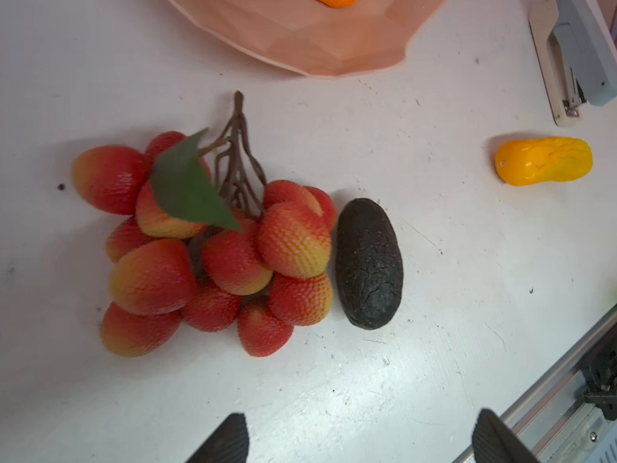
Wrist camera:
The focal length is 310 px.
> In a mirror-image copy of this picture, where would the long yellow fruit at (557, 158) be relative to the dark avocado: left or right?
left
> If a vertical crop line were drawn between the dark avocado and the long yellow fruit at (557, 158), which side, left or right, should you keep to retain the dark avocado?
left
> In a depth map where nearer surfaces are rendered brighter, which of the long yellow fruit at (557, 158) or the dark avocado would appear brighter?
the dark avocado
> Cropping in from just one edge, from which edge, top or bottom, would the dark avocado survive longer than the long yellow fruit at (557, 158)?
top
